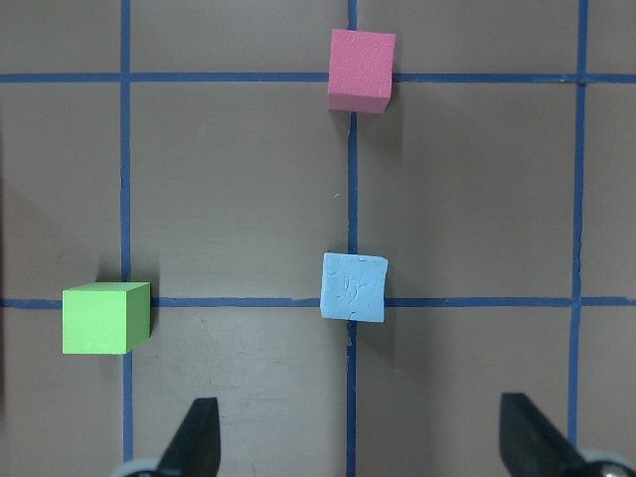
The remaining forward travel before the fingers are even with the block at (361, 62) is 11.4 inches.
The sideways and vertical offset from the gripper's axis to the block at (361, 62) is 0.9 inches to the right and 7.5 inches up.
